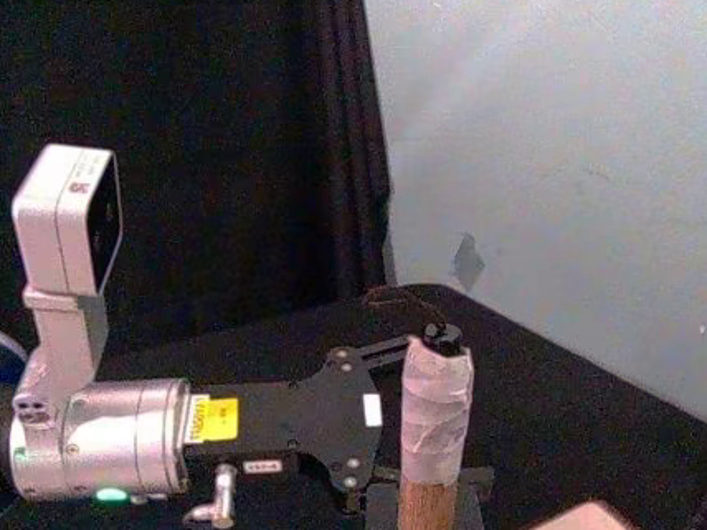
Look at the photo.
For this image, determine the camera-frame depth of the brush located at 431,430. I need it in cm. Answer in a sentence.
In camera coordinates, the brush located at 431,430 has a depth of 12 cm.
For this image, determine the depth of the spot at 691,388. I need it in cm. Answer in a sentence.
In camera coordinates, the spot at 691,388 has a depth of 52 cm.
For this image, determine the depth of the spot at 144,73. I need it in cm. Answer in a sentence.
In camera coordinates, the spot at 144,73 has a depth of 82 cm.
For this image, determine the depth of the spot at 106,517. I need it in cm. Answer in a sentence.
In camera coordinates, the spot at 106,517 has a depth of 46 cm.
